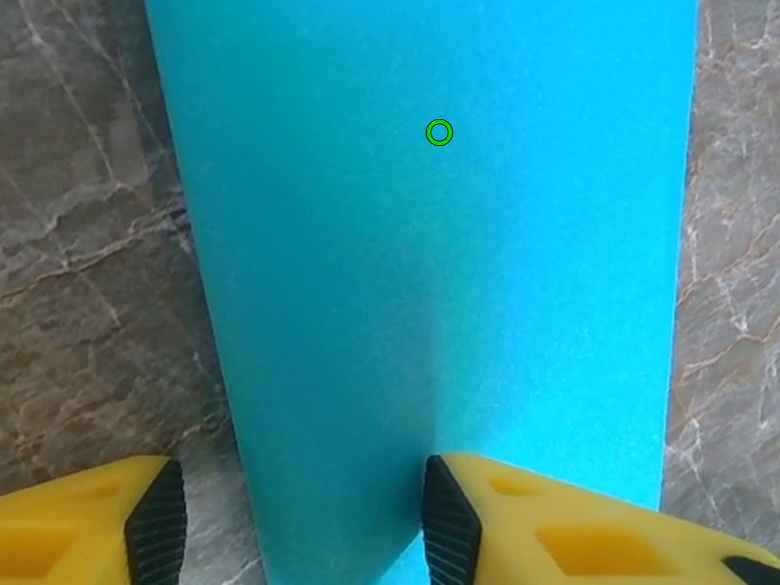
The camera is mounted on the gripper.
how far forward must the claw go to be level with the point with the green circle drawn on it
1.6 cm

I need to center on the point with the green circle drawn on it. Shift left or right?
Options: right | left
right

